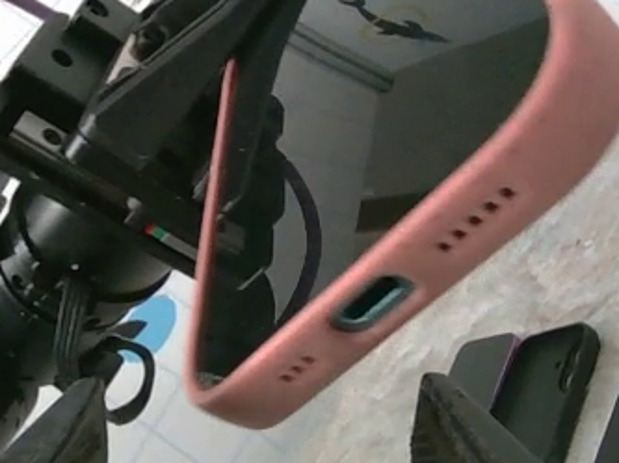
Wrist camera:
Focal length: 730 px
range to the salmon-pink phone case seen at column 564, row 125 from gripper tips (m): 0.05
